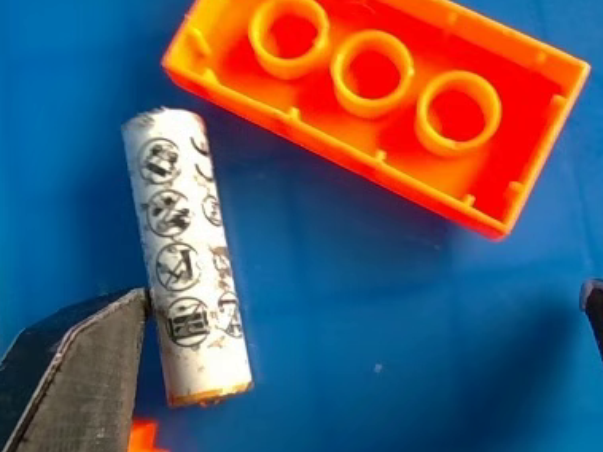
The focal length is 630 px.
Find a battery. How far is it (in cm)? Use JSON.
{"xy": [202, 344], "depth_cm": 9.7}
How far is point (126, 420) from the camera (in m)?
0.090
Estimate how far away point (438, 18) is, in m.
0.100
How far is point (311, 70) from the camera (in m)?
0.102
